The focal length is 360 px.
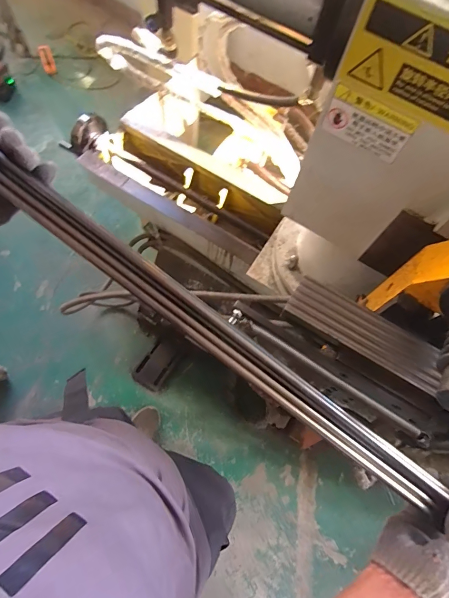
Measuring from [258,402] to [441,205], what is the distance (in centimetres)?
106.8

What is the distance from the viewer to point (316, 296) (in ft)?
1.698

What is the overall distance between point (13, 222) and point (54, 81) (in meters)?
0.968

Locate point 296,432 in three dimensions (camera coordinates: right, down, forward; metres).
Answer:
(0.286, 0.533, 1.448)

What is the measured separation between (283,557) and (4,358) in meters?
1.319

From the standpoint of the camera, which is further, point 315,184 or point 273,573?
point 273,573

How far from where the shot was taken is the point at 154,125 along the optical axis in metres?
1.380

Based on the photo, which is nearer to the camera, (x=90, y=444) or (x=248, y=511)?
(x=90, y=444)

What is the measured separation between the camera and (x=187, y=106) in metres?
1.348

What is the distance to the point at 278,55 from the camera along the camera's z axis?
6.797ft

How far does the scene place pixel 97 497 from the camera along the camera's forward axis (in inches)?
11.81

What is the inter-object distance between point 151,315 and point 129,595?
126.4cm

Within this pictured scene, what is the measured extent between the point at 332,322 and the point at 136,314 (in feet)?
3.748

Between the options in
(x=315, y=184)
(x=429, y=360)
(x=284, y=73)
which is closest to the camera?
(x=429, y=360)

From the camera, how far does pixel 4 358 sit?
147.8 cm

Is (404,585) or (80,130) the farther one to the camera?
(80,130)

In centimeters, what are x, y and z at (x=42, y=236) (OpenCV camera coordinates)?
(-77.5, -26.8, 154.0)

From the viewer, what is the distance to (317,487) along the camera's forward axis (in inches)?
56.93

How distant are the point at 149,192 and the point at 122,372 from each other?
0.762 meters

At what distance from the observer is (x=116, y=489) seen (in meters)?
0.327

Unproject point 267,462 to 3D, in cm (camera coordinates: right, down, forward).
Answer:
(16.8, 64.5, 143.0)

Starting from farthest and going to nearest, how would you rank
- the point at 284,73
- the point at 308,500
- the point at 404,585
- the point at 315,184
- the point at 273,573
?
the point at 284,73, the point at 308,500, the point at 273,573, the point at 315,184, the point at 404,585

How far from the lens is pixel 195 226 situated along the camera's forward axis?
1.136m
